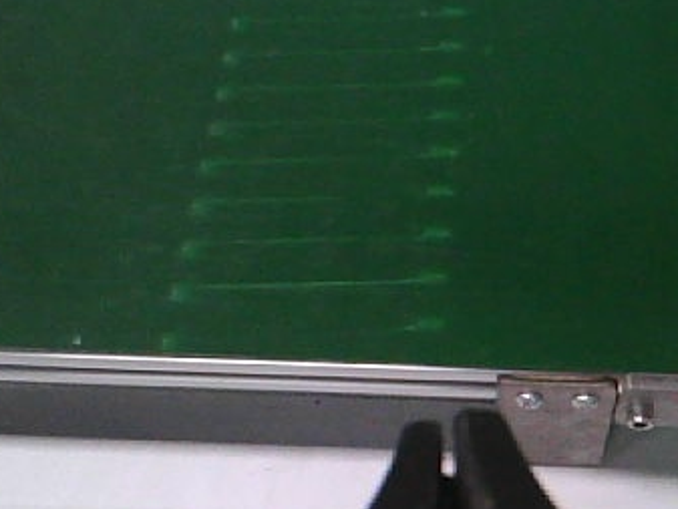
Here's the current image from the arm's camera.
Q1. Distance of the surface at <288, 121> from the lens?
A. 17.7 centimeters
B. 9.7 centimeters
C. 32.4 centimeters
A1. C

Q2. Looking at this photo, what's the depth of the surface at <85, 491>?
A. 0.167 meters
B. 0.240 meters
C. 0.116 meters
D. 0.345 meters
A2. D

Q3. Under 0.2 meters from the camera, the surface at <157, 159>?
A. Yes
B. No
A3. B

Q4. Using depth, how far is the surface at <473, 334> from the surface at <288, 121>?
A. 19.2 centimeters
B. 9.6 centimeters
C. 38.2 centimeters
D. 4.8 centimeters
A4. B

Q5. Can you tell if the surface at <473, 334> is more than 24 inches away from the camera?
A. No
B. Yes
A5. A

